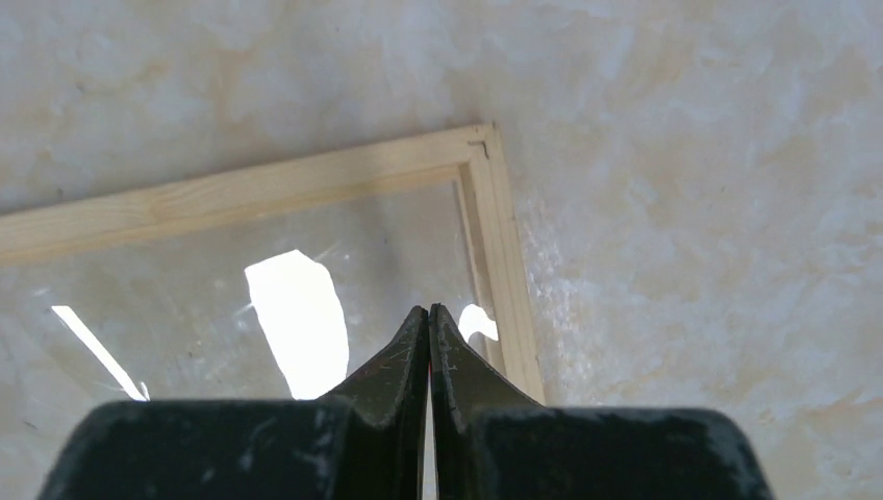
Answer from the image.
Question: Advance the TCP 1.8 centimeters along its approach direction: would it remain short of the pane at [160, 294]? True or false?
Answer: true

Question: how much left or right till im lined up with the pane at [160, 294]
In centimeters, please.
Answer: left 12.4

